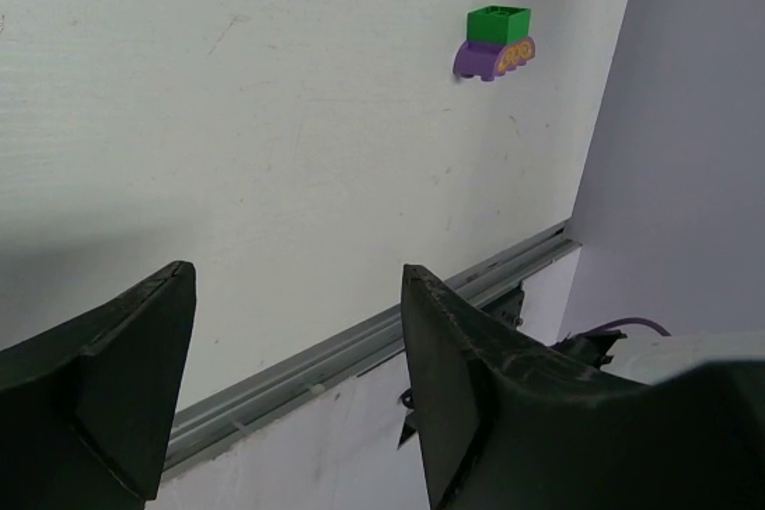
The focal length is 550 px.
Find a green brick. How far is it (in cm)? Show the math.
Pixel: (499, 25)
Opposite edges: (468, 22), (528, 28)
Size in pixels = sqrt((528 - 468)**2 + (28 - 22)**2) = 60 px
Physical size ~ 4.2 cm
Depth = focal length * physical size / size in pixels = 550 * 4.2 / 60 = 38.5 cm
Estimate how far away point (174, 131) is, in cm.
24.7
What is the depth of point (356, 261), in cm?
38.3
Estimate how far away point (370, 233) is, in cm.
38.4
